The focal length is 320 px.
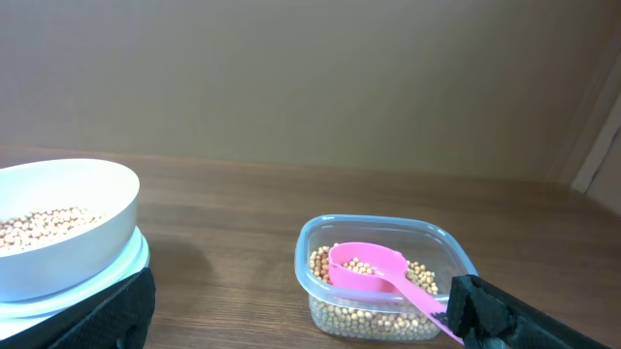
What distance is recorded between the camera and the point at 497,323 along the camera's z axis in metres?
0.07

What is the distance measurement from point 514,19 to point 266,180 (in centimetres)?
50.0

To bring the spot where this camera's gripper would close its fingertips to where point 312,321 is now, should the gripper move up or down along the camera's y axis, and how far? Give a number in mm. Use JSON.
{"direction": "down", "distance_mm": 109}

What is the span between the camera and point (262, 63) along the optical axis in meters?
0.55

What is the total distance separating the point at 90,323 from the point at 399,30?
0.57 metres

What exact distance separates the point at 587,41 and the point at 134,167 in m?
0.82

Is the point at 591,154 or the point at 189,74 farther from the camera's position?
the point at 591,154

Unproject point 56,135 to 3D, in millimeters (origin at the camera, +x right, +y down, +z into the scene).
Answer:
(-497, -77, 618)

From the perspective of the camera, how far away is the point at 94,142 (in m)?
0.62

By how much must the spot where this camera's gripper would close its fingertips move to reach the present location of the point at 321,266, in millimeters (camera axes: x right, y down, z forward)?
(15, 59, 224)

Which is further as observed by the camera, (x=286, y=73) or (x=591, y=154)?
(x=591, y=154)

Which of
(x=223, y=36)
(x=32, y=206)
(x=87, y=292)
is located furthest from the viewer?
(x=223, y=36)

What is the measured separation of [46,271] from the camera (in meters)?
0.24

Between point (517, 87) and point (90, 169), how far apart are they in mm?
679

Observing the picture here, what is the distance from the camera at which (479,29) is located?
52.5cm

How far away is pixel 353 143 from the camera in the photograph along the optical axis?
61.8 cm

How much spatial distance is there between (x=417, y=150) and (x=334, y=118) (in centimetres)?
17.9

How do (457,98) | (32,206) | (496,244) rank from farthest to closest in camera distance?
1. (457,98)
2. (496,244)
3. (32,206)

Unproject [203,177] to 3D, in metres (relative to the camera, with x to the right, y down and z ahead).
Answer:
(-0.185, 0.007, 0.559)

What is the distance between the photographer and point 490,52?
0.54 meters

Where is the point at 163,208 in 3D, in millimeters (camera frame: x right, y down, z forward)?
(-211, 52, 461)

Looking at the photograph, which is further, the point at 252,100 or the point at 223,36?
the point at 252,100

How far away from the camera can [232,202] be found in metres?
0.49

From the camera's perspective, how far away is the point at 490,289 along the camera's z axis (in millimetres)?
80

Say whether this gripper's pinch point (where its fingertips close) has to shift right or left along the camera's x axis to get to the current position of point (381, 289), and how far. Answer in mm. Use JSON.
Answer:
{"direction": "right", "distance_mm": 62}

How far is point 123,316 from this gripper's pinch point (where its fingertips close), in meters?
0.05

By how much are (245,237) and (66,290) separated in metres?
0.20
